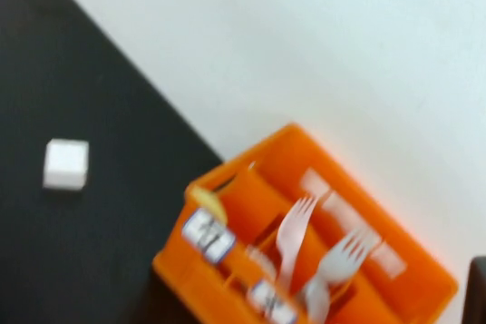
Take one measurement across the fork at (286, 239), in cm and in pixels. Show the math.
Physical size ≈ 2.2 cm
Opposite edges: (276, 236), (301, 244)
Size in the image = √((301 - 276)² + (244 - 236)²) = 26 px
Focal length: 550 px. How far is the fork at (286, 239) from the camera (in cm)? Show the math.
Distance = focal length · physical size / size in the image = 550 · 2.2 / 26 = 46.5 cm
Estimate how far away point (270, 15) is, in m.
0.53
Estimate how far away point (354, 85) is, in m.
0.51
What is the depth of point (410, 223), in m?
0.53
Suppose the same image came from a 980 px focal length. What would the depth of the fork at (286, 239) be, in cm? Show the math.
Distance = focal length · physical size / size in the image = 980 · 2.2 / 26 = 82.9 cm
